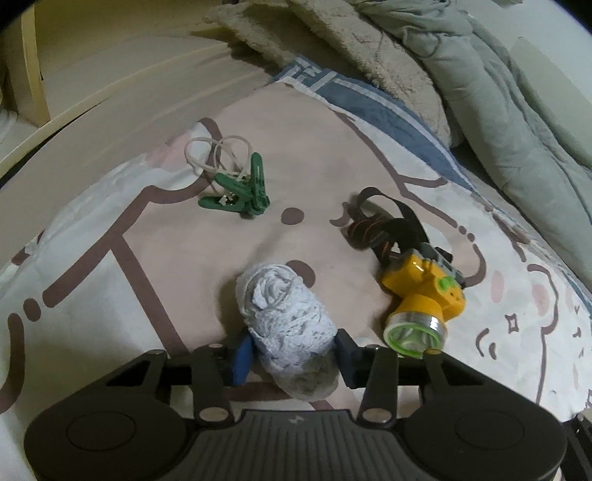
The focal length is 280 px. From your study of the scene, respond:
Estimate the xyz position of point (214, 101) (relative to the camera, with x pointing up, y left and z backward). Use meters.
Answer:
(0.222, 0.106, -0.301)

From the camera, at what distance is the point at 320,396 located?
13.0 cm

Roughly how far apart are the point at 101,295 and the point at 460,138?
592 mm

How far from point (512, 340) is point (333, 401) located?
0.783 ft

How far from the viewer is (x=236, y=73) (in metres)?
0.352

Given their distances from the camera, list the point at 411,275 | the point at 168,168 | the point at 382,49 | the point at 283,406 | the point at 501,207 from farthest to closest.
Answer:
the point at 501,207 > the point at 382,49 > the point at 411,275 > the point at 168,168 > the point at 283,406

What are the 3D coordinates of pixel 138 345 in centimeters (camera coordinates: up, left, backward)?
(-4.1, 8.8, -13.3)

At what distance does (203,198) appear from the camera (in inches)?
7.50

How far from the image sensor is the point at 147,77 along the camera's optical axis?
273mm

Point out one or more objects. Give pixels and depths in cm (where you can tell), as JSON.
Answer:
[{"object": "headboard shelf", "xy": [33, 85]}, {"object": "bedspread", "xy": [155, 281], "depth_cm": 15.2}]

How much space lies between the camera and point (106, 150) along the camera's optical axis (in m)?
0.211

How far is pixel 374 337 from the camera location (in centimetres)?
20.2

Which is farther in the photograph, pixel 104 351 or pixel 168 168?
pixel 168 168

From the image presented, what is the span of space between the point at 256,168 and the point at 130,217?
101mm

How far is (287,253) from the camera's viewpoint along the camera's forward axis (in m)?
0.201

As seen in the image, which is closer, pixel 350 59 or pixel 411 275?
pixel 411 275

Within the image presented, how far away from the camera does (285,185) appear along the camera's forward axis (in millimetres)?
234

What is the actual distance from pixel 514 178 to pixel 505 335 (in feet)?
1.155
